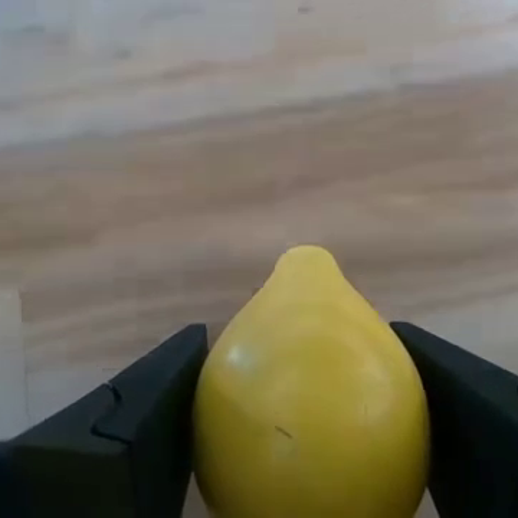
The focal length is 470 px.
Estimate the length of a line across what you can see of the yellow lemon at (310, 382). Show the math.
Real size: about 3.8 cm
Endpoints: (197, 382), (420, 382)
Size in pixels = 420 - 197 = 223 px
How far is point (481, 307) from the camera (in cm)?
11.4
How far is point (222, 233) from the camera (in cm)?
11.9
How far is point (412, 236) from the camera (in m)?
0.119
